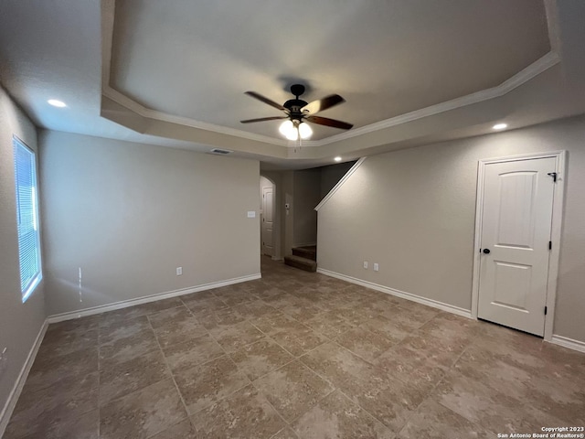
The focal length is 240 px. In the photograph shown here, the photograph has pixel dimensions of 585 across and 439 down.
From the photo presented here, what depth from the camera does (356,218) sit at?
4574mm

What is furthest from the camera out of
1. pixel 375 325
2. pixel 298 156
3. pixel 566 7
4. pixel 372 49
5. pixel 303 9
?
pixel 298 156

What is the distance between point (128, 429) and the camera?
1.59m

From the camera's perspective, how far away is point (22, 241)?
229 centimetres

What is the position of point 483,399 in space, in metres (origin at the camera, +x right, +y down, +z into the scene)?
(1.49, 1.40, 1.85)

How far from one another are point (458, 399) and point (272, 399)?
1.44 meters

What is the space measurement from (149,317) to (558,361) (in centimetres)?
456

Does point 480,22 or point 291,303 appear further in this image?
point 291,303

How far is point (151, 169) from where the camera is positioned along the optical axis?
3617mm

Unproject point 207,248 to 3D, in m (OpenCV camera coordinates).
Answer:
(-1.51, 0.52, 4.25)

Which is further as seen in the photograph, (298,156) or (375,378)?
(298,156)

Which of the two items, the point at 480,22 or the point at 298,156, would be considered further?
the point at 298,156

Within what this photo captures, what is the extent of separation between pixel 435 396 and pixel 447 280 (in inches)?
77.0

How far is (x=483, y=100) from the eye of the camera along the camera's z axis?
256cm

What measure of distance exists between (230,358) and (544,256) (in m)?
3.56

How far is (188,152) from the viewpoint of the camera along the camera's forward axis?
393 cm

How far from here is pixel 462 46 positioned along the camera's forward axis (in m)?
1.82

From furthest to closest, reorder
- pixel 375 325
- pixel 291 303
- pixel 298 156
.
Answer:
pixel 298 156 → pixel 291 303 → pixel 375 325

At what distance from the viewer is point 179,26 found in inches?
64.6

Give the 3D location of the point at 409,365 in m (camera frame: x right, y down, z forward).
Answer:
(1.11, 1.37, 2.24)

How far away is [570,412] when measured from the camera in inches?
67.6

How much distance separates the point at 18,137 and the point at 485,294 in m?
5.37

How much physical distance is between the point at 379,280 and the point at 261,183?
4327 mm
